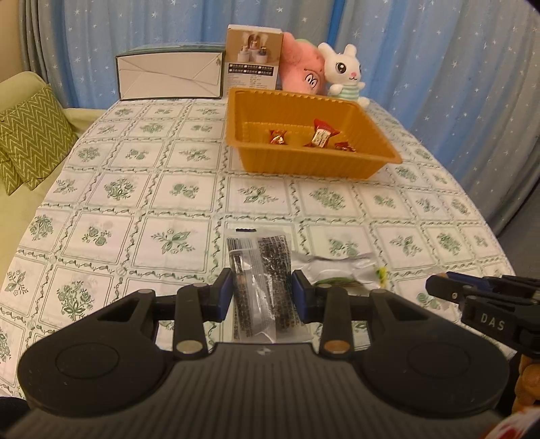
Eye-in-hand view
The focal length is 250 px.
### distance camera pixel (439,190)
42.4 centimetres, roughly.

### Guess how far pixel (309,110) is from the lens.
Estimated at 47.8 centimetres.

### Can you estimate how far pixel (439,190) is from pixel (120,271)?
Around 55.9 centimetres.

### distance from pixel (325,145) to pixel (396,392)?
It's about 42.3 centimetres.

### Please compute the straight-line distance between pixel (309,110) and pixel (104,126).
Roughly 43.3 centimetres in a straight line.

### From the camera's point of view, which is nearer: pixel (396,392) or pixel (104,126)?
Pixel (396,392) is the nearer one.

